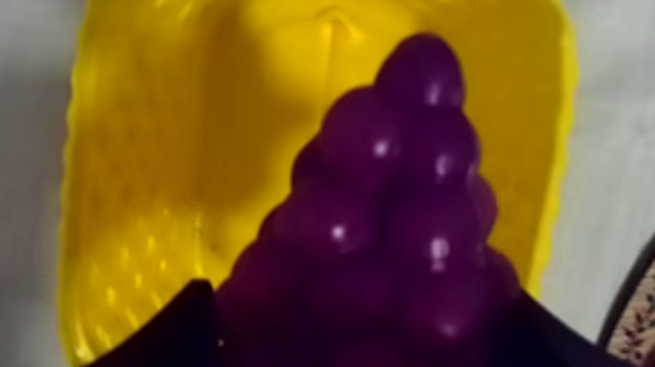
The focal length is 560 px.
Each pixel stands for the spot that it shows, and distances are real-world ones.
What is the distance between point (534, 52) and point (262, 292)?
0.528 feet

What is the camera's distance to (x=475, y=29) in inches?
9.99

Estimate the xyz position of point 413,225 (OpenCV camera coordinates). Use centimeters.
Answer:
(1.6, 0.8, 10.3)

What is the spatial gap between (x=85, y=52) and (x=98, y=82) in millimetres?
13

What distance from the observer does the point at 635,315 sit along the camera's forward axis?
1.040 feet

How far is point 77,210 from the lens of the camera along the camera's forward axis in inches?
7.52

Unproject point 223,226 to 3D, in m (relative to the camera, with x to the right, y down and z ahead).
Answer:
(-0.059, 0.025, 0.312)

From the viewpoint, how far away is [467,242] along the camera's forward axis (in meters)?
0.105

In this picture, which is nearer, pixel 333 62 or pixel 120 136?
pixel 120 136

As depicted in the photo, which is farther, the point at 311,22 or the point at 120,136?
the point at 311,22

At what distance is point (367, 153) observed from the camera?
0.106 m

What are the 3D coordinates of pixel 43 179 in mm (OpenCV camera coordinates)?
(-174, -1, 312)

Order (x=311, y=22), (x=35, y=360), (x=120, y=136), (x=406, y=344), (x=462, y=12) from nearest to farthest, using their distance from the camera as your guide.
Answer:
(x=406, y=344) → (x=120, y=136) → (x=462, y=12) → (x=311, y=22) → (x=35, y=360)

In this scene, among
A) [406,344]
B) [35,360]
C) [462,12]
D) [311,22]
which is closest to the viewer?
[406,344]

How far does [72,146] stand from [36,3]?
167 millimetres

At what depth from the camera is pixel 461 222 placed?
0.342 ft

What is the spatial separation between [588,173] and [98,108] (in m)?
0.274

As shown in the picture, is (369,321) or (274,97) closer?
(369,321)

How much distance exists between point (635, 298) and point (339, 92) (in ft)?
0.756

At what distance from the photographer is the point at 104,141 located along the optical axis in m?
0.204

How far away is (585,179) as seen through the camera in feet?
1.035

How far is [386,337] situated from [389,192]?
0.028m

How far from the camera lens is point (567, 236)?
0.321 meters
